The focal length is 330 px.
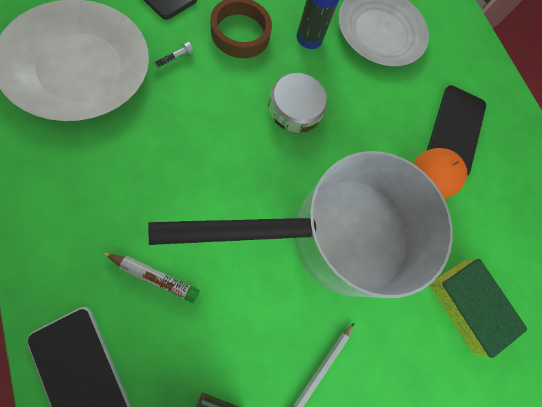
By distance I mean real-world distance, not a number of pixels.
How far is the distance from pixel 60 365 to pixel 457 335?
1.614 ft

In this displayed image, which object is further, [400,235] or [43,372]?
[400,235]

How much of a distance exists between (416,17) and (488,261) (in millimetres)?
429

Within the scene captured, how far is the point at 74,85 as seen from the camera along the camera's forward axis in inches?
18.01

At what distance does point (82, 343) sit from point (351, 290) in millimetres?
309

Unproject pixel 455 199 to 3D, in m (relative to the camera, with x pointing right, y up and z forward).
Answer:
(0.283, 0.006, 0.501)

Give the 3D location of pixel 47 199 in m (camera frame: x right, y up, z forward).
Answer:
(-0.284, 0.005, 0.414)

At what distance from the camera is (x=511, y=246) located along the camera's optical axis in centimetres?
49.3

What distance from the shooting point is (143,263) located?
0.400m

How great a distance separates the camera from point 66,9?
473 millimetres

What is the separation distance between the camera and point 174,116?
471 millimetres

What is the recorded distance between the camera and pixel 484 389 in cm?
42.8

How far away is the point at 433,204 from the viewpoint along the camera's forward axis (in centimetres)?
40.3

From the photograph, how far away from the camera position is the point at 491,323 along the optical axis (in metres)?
0.419

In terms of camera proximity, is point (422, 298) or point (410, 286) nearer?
point (410, 286)

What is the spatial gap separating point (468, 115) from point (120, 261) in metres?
0.569

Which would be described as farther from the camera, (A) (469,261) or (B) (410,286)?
(A) (469,261)
